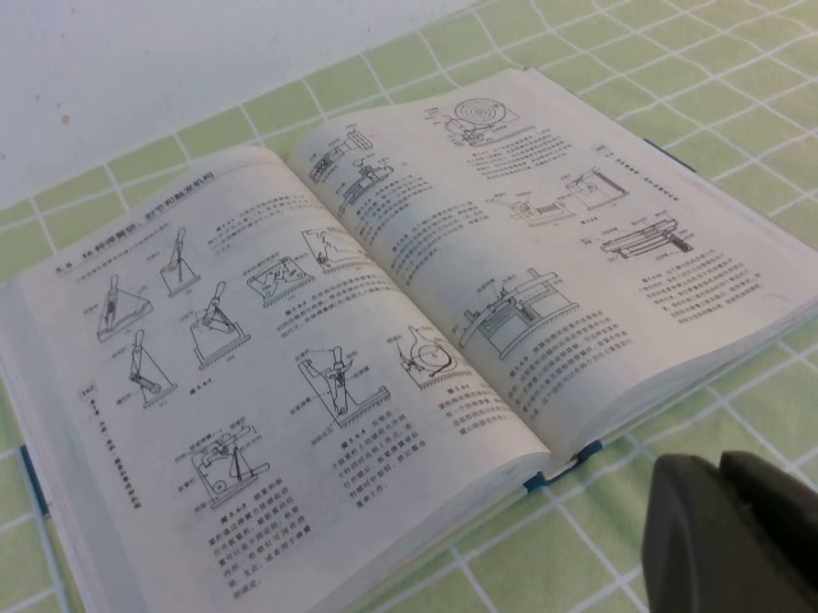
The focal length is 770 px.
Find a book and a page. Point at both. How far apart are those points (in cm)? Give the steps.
Book: pixel (299, 369), depth ≈ 35.0 cm
Page: pixel (248, 414), depth ≈ 34.3 cm
Difference across the image ≈ 2.9 cm
Depth difference = 35.0 − 34.3 = 0.7 cm
Distance = √(difference across the image² + depth difference²) = √(2.9² + 0.7²) = 3.0 cm
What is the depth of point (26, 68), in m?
0.441
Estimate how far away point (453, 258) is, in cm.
39.8
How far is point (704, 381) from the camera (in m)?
0.365
